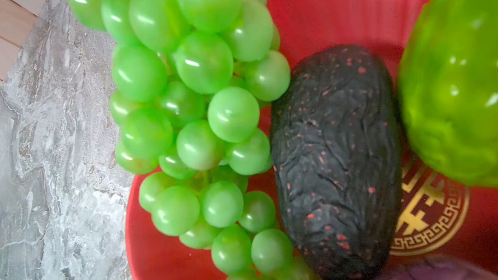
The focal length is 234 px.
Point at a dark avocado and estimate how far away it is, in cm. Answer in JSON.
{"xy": [335, 160], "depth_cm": 7.9}
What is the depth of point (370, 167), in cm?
7.8
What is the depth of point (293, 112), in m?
0.092
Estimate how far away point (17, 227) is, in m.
0.283
